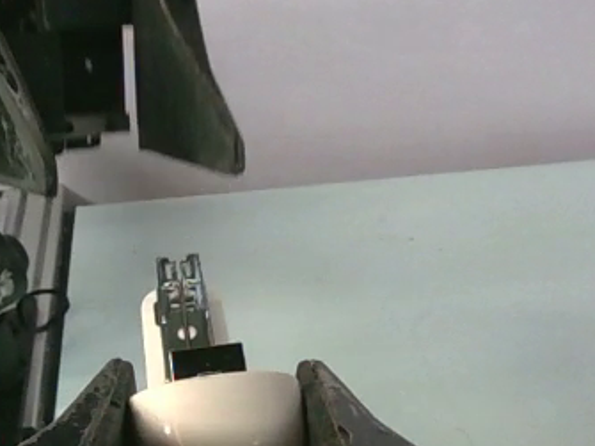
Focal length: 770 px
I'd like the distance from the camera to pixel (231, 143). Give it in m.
0.276 m, roughly.
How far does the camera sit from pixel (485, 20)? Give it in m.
Maybe 0.853 m.
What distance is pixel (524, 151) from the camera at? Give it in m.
The depth is 0.951 m.
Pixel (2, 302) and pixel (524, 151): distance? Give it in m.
Around 0.653 m, point to point.
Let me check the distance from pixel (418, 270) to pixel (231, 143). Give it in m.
The distance is about 0.487 m.
